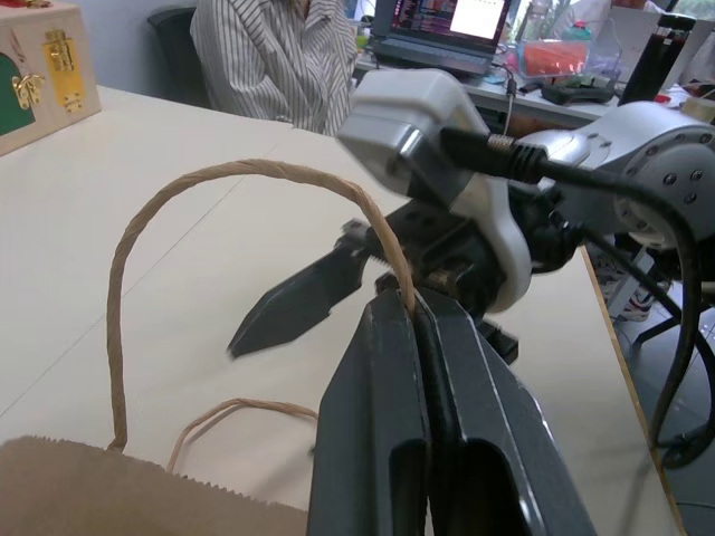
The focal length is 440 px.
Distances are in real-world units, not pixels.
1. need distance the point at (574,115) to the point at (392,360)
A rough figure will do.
1.13 m.
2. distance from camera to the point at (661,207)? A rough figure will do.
0.16 m.
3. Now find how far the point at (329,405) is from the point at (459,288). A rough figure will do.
0.13 m.
